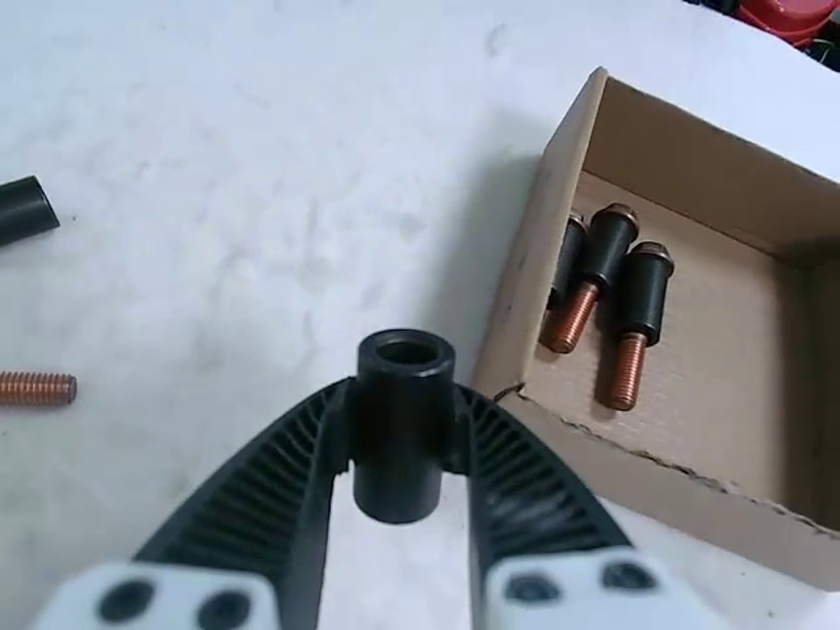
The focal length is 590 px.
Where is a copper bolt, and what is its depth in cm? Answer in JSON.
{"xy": [634, 341], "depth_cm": 22.4}
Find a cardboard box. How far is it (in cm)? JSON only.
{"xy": [725, 453], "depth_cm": 22.4}
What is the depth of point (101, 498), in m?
0.17
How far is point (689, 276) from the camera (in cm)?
26.1
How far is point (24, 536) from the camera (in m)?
0.16
